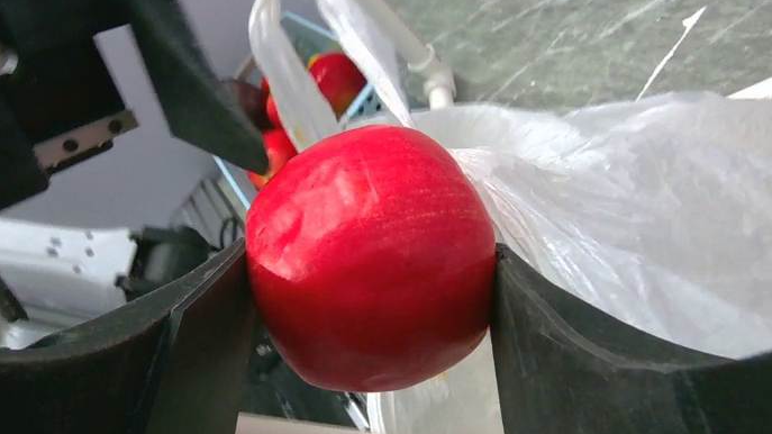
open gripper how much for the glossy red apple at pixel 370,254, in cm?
About 6.4 cm.
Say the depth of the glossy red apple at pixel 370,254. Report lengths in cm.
About 11.5 cm.
